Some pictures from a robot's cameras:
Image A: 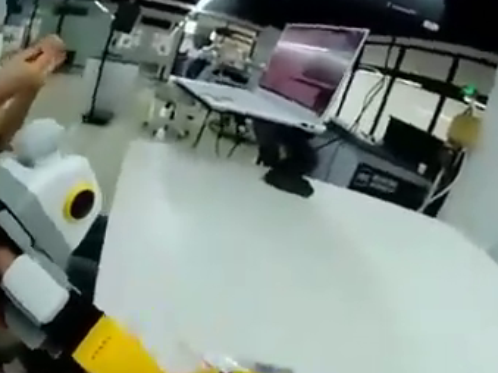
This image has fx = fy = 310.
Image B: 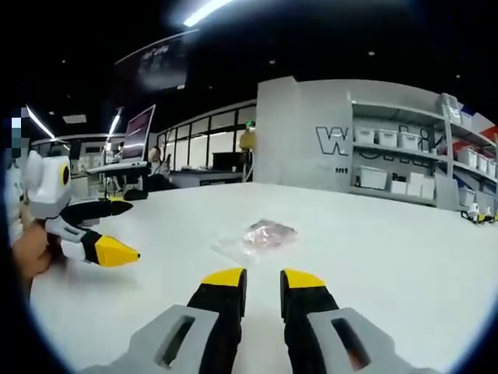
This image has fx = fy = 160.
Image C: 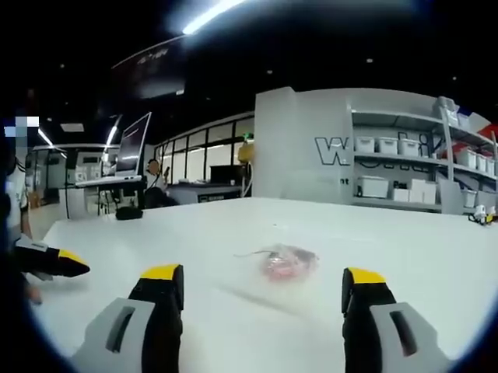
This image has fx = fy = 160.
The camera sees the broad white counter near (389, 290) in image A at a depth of 37.6 cm.
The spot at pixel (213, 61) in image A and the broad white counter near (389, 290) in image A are 456.8 cm apart.
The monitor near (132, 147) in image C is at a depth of 48.8 cm.
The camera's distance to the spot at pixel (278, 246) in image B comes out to 24.5 cm.
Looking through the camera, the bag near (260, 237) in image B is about 25.2 cm away.
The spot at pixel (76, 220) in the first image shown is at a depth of 18.0 cm.
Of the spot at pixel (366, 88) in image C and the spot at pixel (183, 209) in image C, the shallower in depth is the spot at pixel (183, 209) in image C.
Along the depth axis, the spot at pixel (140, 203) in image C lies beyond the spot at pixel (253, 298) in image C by 45.0 cm.
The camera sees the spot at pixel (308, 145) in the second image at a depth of 255.3 cm.
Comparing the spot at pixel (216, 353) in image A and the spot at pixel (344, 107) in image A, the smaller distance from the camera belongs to the spot at pixel (216, 353) in image A.
